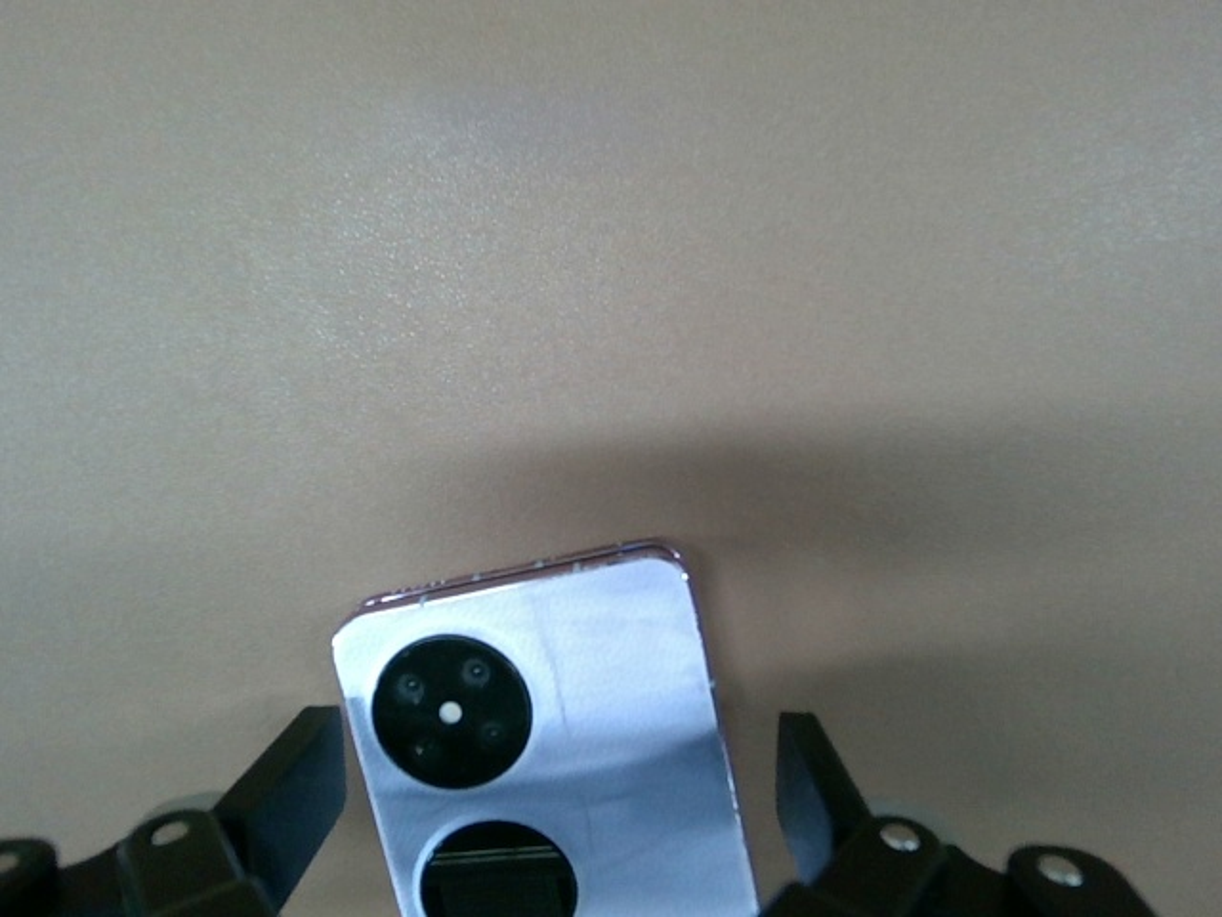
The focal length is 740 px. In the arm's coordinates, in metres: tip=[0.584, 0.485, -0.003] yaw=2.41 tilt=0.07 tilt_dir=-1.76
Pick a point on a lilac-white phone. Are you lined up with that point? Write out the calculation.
Lilac-white phone: at (545, 755)
Going straight down, the gripper lands at: (567, 730)
Gap right in the image ≈ -0.003 m
Gap up in the image ≈ 0.002 m
Image right, in the arm's axes = (cos(yaw), sin(yaw)) = (cos(2.41), sin(2.41)) = (-0.744, 0.668)
Image up, in the arm's axes = (-sin(yaw), cos(yaw)) = (-0.668, -0.744)
Move = gap right × image right + gap up × image up = -0.003 × (-0.744, 0.668) + 0.002 × (-0.668, -0.744) = (0.001, -0.003) m
Target = tip + move = (0.584, 0.485) + (0.001, -0.003) = (0.585, 0.482) m
Distance to move = √(0.001² + (-0.003)²) = 0.003 m
Lined up (within 0.02 m)? 0.003 < 0.02, so yes
